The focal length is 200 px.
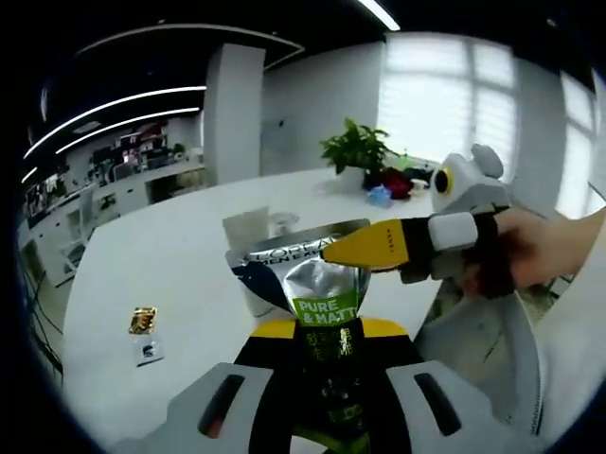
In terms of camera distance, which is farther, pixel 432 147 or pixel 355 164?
pixel 432 147

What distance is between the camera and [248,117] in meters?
2.381

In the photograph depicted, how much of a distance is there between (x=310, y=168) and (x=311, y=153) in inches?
9.36

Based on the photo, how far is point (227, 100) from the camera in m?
2.017

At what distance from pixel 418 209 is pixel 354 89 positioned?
85.41 inches

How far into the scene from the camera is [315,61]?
2229 millimetres

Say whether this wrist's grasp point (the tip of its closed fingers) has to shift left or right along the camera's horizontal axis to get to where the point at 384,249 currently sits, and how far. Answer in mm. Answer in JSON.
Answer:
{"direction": "right", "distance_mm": 40}

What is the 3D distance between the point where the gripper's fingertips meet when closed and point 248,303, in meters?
0.174

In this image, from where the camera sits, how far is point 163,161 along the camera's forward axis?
2.459 meters

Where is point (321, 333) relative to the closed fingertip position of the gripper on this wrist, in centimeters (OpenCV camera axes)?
(0.2, 0.4, -2.4)

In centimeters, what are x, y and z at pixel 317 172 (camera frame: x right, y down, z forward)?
(-3.9, -45.8, 146.9)

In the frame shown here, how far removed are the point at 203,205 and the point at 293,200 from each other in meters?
0.403

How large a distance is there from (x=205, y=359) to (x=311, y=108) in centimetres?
309.6

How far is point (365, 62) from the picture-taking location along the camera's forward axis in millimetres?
1871

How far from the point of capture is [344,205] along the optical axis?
0.812m

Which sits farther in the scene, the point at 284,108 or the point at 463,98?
the point at 284,108

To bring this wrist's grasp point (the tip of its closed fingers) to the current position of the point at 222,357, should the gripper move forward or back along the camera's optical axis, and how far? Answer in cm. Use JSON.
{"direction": "forward", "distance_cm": 9.4}

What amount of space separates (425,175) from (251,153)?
2.430 meters

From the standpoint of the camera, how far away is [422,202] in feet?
3.127

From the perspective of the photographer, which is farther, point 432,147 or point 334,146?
point 432,147

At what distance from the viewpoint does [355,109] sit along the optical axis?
7.242 ft

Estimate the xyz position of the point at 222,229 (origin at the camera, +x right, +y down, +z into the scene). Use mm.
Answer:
(-308, -12, 566)

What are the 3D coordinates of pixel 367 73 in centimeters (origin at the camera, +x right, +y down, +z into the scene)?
(57.5, -205.0, 191.6)

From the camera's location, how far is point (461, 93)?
1371 mm

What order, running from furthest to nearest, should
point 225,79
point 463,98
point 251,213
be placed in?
point 225,79 > point 463,98 > point 251,213

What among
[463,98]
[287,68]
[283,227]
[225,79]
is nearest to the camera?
[283,227]

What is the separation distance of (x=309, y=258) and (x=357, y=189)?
98.0cm
